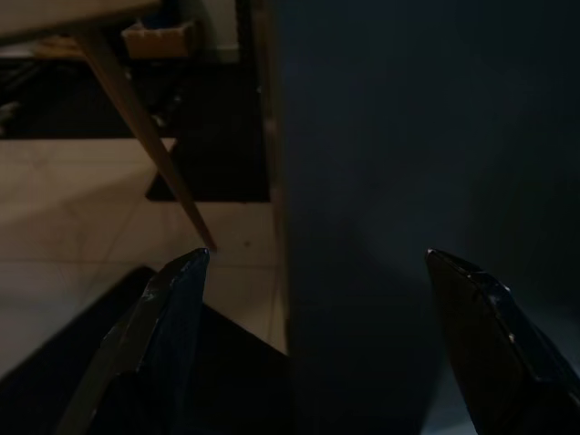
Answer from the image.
Q: The spot at (532, 354) and the spot at (461, 355): how much farther off is the second one (millimeters)?
A: My estimate is 22 mm.
Q: Distance of the spot at (501, 344) from the lens (millimeters)?
A: Maybe 70 mm.
Q: depth of the spot at (491, 375)
(Unit: millimeters)
A: It's 74 mm away.
Q: Check whether the spot at (169, 174) lies at a greater depth than the spot at (105, 345).
A: Yes.
